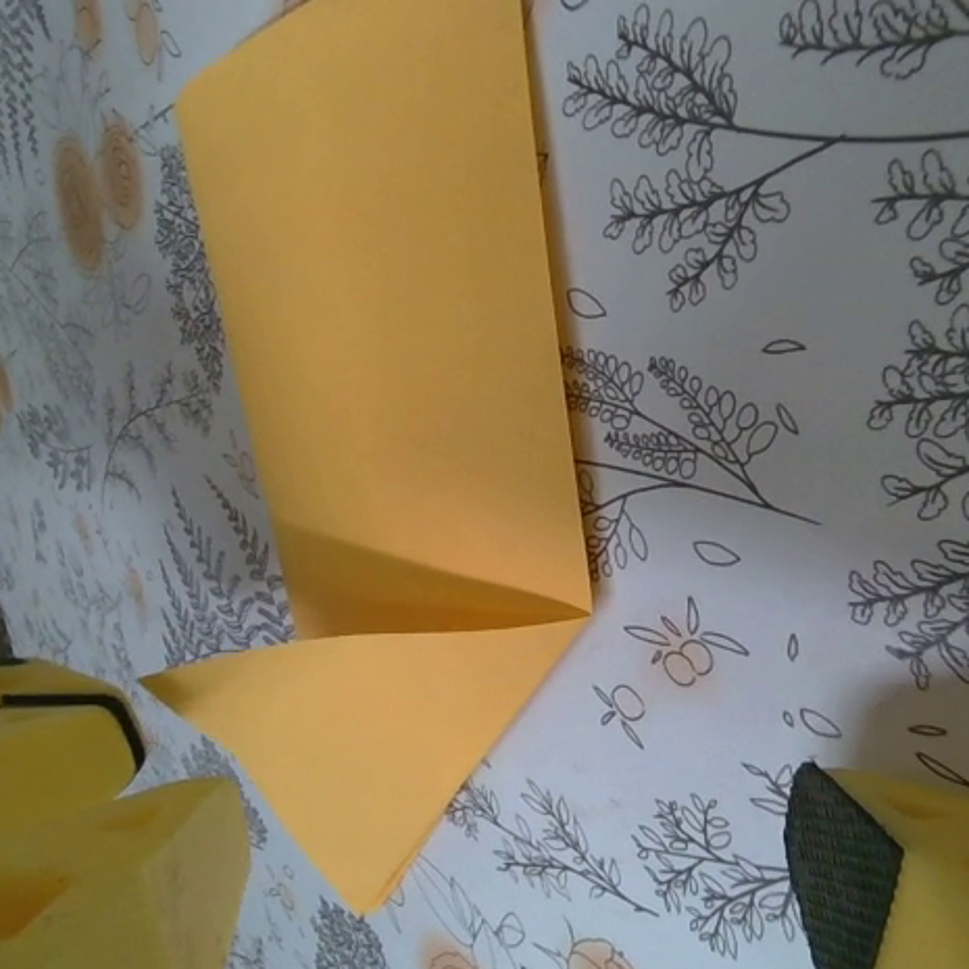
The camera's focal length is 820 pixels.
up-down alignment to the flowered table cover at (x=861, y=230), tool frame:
6.2 cm up
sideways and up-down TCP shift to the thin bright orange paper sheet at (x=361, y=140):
2.5 cm left and 6.9 cm up
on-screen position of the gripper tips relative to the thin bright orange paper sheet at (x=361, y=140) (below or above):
below
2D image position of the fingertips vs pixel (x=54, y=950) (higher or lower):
higher
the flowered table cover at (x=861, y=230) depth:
8.1 cm
